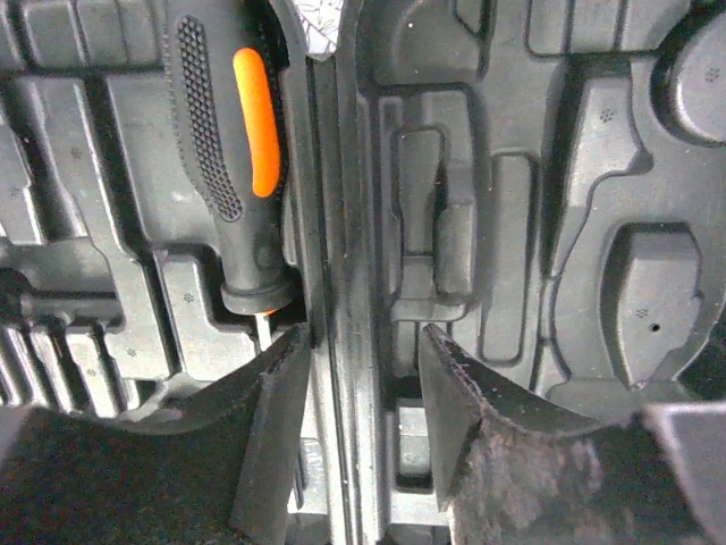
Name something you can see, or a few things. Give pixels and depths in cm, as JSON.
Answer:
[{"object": "hinge ridge", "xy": [342, 170], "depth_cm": 12.2}]

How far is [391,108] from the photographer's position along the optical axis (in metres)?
0.117

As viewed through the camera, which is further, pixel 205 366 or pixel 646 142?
pixel 205 366

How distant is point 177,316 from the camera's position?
0.517 feet

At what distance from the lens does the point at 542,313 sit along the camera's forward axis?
0.509 feet

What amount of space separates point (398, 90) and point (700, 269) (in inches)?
4.27

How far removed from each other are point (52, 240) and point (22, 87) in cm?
4.9

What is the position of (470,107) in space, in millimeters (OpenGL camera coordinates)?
(28, 46, -120)

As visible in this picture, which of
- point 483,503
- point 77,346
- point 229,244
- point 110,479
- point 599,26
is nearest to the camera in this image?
point 110,479

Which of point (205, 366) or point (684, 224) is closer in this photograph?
point (684, 224)

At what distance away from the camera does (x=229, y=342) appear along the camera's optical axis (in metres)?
0.159

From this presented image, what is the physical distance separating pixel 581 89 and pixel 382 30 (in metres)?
0.056

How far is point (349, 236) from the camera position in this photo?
13.1 cm

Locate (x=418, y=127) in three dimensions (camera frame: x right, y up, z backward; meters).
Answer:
(0.014, 0.041, -0.121)

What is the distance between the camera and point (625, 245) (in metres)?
0.138

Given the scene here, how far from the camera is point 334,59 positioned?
0.111m

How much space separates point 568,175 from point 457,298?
4.9cm

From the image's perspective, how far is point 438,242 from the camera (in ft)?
0.438
